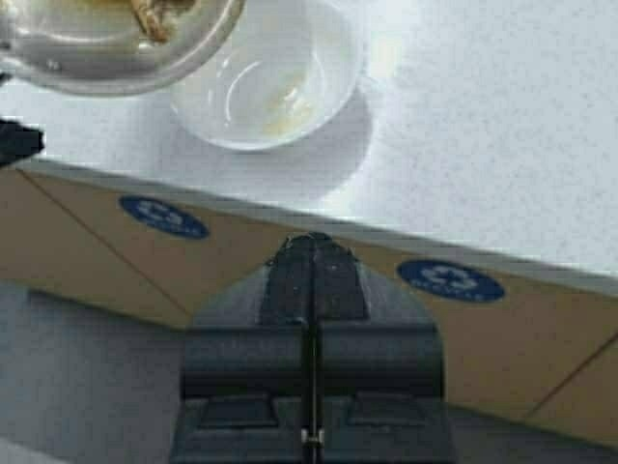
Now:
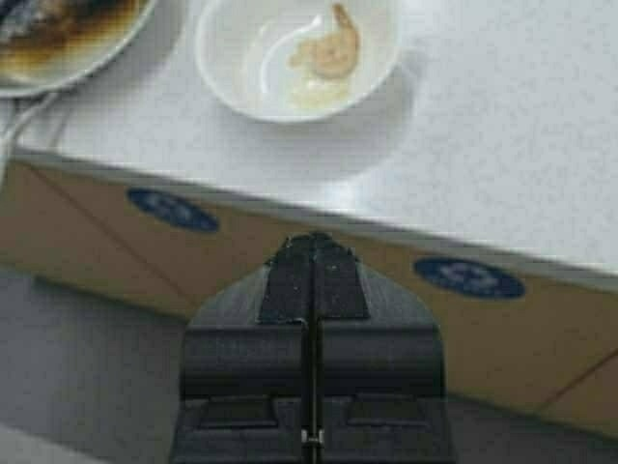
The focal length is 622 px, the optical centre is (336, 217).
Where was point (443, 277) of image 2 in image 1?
[426, 280]
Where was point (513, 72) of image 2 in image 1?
[487, 81]
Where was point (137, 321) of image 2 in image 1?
[132, 334]
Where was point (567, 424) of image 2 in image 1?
[557, 432]
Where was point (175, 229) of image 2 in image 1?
[168, 237]
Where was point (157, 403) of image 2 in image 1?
[152, 415]
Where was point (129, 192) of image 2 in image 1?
[122, 200]
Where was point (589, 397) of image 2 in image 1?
[575, 402]
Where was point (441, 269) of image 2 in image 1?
[424, 271]
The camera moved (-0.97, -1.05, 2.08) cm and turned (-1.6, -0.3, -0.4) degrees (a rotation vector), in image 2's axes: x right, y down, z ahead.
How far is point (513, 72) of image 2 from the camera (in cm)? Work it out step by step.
Same point in image 1: (487, 81)
Lens distortion: small
Corrected for the turn = (487, 81) rotated by (1.6, 0.3, 0.4) degrees = (492, 64)
Shift in x = 492 − 513 = -21 px
Pixels from centre = 492 − 336 = 156 px
Depth = (focal length × move right − pixels from centre × move ahead) ÷ shift = (622 × (-0.97) − 156 × 2.08) ÷ (-21) = (-603.34 − 324.48) ÷ (-21) = -927.82 ÷ (-21) = 44.2 cm
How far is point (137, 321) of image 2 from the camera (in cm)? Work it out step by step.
Same point in image 1: (132, 334)
Lens distortion: small
Corrected for the turn = (132, 334) rotated by (1.6, 0.3, 0.4) degrees = (136, 315)
Shift in y = 315 − 321 = -6 px, too small to triangulate
Estimated depth ≈ 133.1 cm
